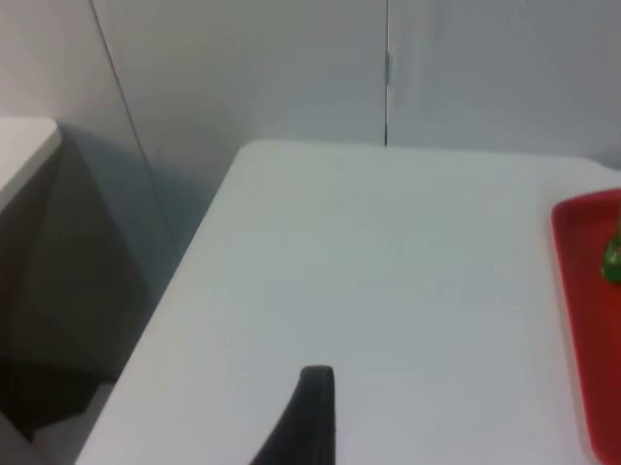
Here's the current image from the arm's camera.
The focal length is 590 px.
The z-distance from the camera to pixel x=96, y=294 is 1269 mm.
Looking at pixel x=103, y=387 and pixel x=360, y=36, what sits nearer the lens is pixel x=360, y=36.
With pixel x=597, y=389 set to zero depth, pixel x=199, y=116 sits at 347 mm.
